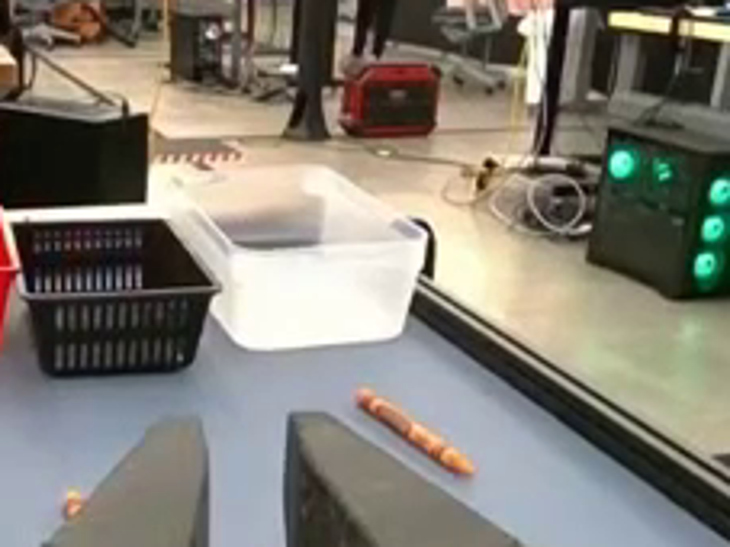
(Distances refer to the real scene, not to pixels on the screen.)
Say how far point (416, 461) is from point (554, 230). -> 3.77 metres
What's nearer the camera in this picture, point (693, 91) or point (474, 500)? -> Point (474, 500)
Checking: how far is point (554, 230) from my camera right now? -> 4.22 metres
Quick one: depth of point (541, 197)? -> 4.33 metres
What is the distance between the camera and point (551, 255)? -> 4.00 metres
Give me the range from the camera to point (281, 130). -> 5.31 metres
